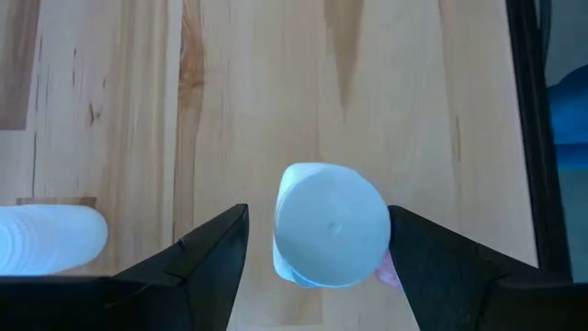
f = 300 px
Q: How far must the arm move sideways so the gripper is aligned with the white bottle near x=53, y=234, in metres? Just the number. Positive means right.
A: -0.119
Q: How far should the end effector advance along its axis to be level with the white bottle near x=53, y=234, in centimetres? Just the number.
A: 1.7
